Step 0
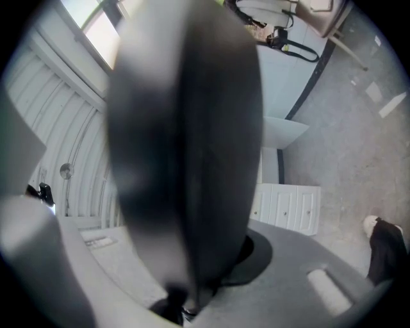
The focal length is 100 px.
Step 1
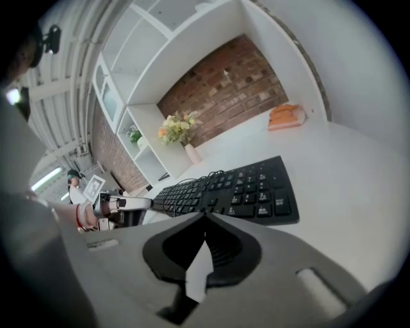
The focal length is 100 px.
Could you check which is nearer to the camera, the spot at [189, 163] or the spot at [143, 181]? the spot at [189, 163]
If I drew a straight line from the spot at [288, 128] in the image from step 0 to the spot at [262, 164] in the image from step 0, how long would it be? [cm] 53.5 cm
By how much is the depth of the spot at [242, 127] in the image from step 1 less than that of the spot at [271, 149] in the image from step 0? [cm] 69.1 cm
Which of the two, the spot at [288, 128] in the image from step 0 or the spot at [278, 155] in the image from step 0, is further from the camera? the spot at [278, 155] in the image from step 0
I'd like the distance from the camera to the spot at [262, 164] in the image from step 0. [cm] 114.0 cm
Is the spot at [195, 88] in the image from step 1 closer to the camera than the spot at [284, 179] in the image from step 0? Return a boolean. true
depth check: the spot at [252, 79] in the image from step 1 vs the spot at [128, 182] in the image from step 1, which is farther the spot at [128, 182] in the image from step 1
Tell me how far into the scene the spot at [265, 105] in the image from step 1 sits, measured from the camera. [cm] 47.3 cm
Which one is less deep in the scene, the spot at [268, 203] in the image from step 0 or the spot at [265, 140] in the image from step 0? the spot at [268, 203] in the image from step 0
